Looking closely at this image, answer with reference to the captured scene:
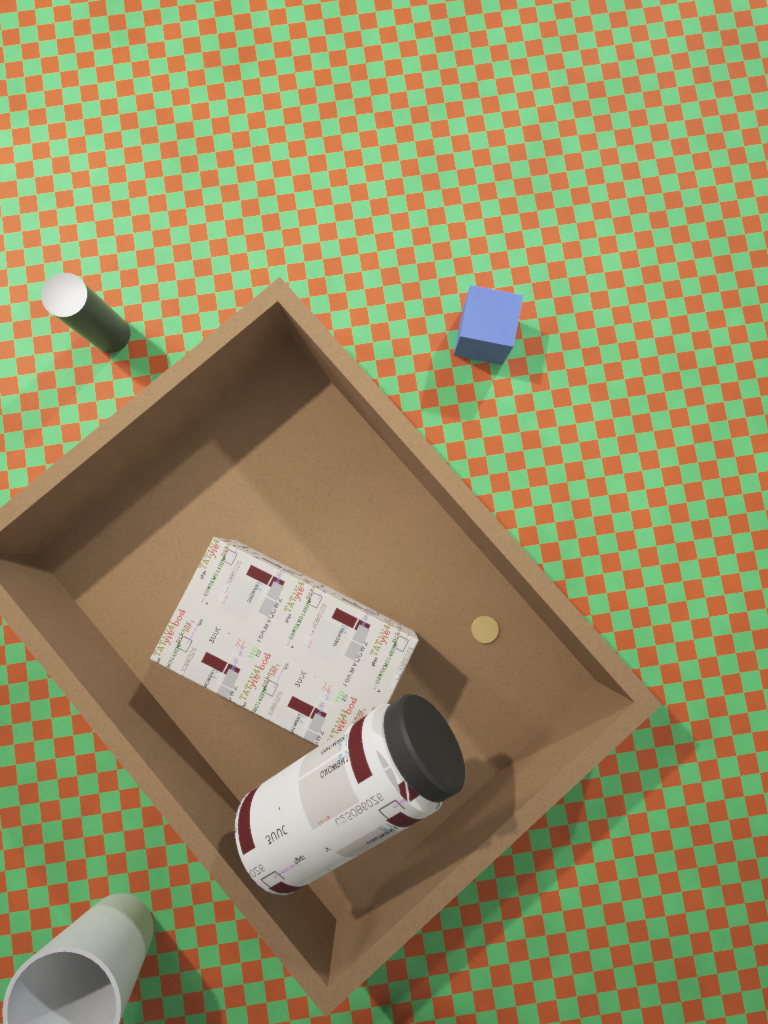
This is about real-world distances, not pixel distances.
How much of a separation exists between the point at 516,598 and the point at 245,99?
1.610 ft

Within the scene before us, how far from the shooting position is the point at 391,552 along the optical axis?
1.560 ft

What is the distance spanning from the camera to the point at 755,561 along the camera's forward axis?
0.478 metres

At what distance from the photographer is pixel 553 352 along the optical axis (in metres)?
0.493

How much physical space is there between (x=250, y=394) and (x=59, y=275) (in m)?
0.157

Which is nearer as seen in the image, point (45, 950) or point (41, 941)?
point (45, 950)

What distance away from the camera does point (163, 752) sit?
0.419m

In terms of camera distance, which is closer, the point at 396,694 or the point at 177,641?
the point at 177,641

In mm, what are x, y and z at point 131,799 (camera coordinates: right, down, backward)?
(-200, 227, -461)

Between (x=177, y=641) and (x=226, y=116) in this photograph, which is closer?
(x=177, y=641)

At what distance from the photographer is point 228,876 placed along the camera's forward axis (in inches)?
15.16

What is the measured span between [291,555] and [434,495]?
12.6cm

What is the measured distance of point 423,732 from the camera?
0.340m

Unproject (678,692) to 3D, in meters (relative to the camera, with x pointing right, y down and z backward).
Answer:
(0.237, 0.145, -0.469)

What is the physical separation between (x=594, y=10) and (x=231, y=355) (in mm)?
455

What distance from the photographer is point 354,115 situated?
1.678 ft

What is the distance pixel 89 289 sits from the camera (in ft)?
1.404
